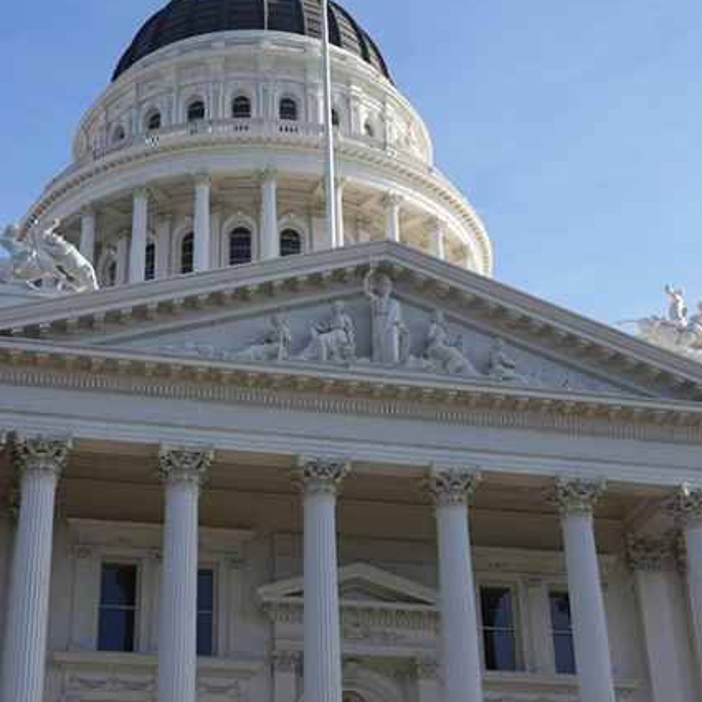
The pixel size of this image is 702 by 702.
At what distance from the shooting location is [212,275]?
96.9 ft

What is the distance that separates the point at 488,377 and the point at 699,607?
624 cm

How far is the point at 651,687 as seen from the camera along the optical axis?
32.3 meters

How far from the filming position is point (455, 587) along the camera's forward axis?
28.7 m

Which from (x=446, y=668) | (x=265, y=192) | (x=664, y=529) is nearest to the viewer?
(x=446, y=668)

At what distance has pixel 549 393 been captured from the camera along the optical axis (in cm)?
3056

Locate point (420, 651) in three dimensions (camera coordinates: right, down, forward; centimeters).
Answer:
(148, 642, 3201)

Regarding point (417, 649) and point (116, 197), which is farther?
point (116, 197)

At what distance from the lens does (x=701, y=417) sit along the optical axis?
31.6 m

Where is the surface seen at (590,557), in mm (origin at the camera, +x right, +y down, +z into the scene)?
(4782, 4122, 29947)

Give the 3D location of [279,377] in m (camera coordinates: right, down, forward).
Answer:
(-1.40, 0.52, 29.32)

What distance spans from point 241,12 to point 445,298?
29229mm

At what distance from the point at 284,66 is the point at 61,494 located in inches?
1084

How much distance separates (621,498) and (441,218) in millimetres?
22789

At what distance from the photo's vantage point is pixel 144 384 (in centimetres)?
2897

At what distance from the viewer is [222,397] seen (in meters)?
29.3

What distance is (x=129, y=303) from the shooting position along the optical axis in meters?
29.0

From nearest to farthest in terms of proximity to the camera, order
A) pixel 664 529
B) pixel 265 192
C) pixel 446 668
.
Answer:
pixel 446 668 < pixel 664 529 < pixel 265 192

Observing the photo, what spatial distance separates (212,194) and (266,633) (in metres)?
23.4

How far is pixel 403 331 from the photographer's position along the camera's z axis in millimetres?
30922

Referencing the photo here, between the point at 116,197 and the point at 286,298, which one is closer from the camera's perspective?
the point at 286,298

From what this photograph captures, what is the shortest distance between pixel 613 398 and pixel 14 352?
39.9ft

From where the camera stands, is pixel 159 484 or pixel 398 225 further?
pixel 398 225
